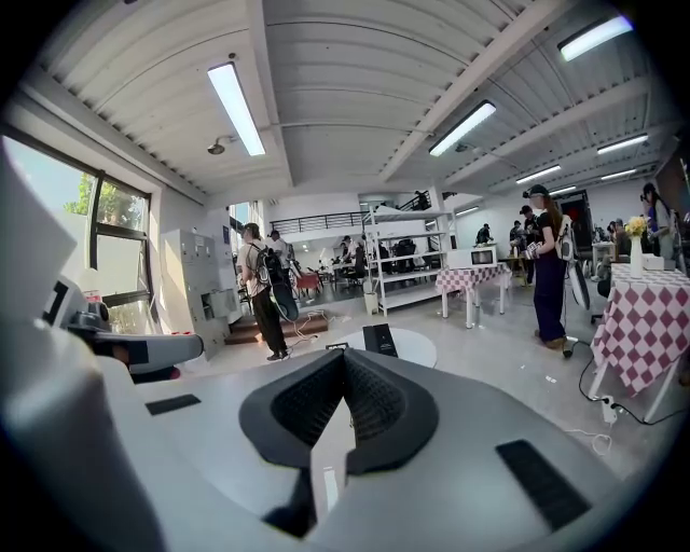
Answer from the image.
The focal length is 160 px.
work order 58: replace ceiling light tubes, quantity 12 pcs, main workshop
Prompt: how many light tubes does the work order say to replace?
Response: the work order says to replace 12 pcs.

Prompt: Range to the spot @ column 380, row 340, in cm?
Response: 63 centimeters.

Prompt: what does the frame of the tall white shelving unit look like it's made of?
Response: it looks like it's made of white painted metal.

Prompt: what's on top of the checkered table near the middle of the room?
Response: it's a white, boxy microwave.

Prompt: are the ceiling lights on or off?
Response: switched on

